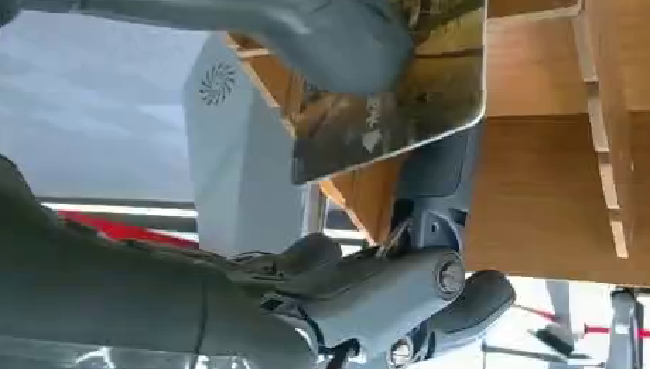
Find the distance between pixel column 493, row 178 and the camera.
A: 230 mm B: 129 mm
A
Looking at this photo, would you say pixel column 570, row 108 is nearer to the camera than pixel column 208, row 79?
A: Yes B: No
A
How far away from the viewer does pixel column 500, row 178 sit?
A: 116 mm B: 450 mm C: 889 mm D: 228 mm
D
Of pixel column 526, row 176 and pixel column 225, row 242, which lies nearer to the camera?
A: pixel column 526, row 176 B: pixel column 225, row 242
A
